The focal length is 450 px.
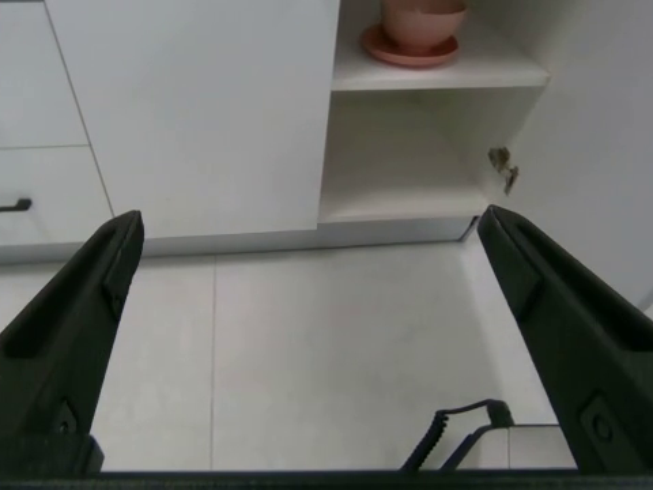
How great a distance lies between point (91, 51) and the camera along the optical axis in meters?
0.592

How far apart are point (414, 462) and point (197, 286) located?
19.86 inches

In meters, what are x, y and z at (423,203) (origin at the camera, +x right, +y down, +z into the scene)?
(0.198, -0.085, 0.944)

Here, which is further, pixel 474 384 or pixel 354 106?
pixel 354 106

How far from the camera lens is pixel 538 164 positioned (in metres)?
0.822

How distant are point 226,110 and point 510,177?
54.6 centimetres

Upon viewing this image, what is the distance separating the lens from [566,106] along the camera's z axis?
75.1 centimetres

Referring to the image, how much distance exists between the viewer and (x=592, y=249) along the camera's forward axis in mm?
751

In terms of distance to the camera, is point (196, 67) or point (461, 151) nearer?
point (196, 67)

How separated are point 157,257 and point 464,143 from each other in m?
0.706

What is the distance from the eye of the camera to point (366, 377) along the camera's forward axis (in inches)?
31.25

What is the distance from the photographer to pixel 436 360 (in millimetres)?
832

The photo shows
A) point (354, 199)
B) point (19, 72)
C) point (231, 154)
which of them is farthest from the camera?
point (354, 199)

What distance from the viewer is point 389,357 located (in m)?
0.826

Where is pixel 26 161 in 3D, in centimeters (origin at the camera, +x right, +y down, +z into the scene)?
(-48.4, -13.6, 68.2)

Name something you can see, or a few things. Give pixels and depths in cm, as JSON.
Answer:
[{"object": "floor", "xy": [298, 339], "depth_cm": 83.1}]

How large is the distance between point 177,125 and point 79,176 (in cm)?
19.3

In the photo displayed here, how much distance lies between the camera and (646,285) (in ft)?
2.225
